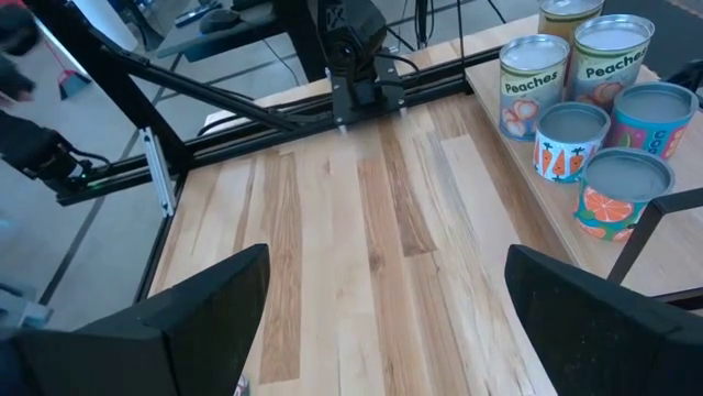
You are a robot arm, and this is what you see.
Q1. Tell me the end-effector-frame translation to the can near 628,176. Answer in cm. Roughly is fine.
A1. 23 cm to the right, 3 cm down, 20 cm forward

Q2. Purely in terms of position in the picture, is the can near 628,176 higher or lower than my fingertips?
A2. higher

